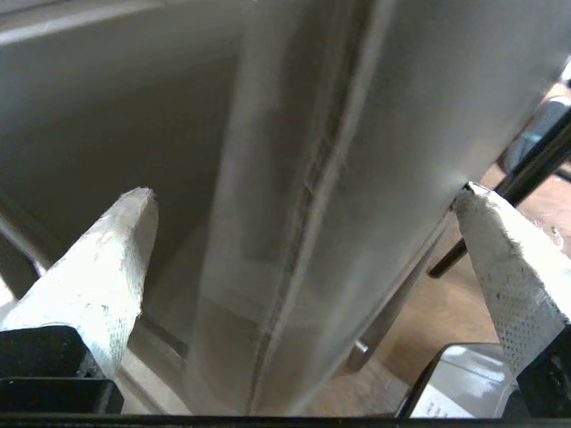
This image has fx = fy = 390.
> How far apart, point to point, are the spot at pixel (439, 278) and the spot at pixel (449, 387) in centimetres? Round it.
50
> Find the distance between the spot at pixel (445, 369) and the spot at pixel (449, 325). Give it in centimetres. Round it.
39
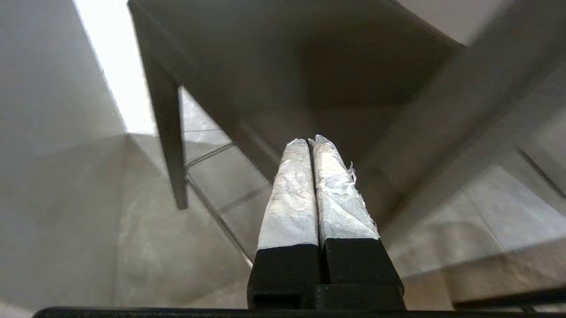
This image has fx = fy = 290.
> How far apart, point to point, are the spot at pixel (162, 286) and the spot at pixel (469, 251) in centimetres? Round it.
88
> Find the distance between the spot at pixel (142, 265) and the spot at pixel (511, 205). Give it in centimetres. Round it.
121
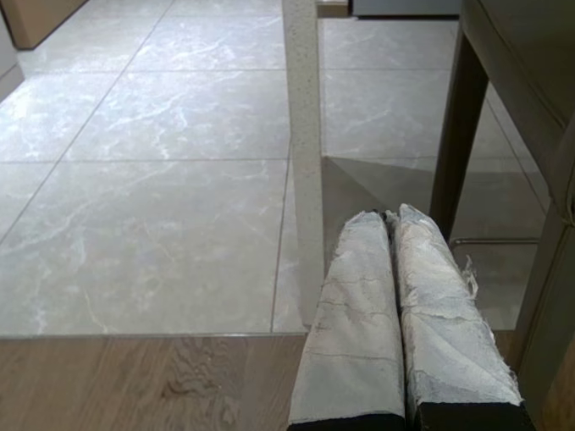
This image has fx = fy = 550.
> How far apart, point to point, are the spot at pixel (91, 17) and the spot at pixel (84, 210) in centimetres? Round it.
139
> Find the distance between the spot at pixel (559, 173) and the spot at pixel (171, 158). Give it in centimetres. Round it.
120
